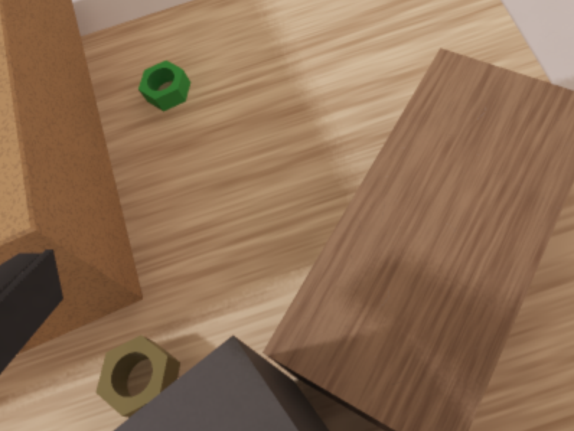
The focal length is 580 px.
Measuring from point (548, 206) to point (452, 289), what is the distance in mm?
32

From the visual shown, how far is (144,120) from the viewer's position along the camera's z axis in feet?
0.735

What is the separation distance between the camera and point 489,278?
13.5 cm

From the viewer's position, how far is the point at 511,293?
0.132 m

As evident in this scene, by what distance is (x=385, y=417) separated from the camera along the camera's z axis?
5.04 inches

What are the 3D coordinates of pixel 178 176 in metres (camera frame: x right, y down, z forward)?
(-0.039, -0.014, 0.210)

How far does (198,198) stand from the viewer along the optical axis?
204mm

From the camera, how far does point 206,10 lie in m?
0.242

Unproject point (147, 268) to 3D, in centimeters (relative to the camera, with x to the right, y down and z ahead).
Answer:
(-4.6, 1.7, 19.7)

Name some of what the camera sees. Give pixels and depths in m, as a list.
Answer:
- block [439, 251]: 0.140 m
- nut [123, 368]: 0.179 m

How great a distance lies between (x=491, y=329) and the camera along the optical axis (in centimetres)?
13.0

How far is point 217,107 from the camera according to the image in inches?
8.62
